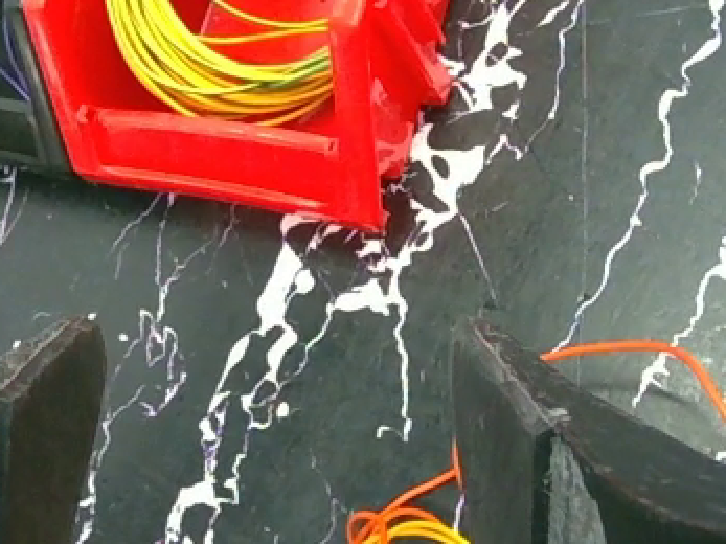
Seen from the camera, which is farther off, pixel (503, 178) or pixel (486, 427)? pixel (503, 178)
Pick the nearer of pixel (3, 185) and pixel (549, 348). pixel (549, 348)
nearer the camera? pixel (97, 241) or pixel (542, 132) pixel (542, 132)
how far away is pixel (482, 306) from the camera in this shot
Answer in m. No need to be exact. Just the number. 0.28
